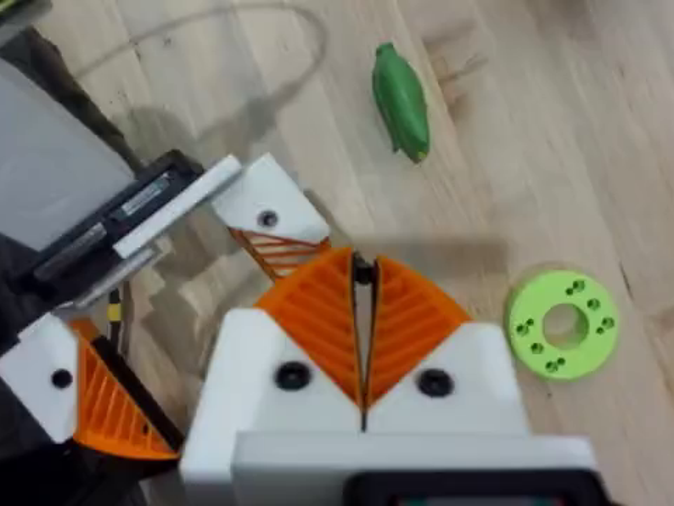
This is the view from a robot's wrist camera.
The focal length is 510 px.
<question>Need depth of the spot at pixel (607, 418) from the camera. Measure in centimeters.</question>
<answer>42.9 cm.</answer>
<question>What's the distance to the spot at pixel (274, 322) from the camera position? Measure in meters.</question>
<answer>0.163 m.</answer>
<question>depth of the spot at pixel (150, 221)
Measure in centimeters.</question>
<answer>24.3 cm.</answer>
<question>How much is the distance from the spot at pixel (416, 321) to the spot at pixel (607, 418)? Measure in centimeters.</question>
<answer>35.0 cm.</answer>
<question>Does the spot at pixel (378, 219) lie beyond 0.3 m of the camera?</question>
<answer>Yes.</answer>
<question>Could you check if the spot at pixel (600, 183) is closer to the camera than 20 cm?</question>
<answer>No.</answer>
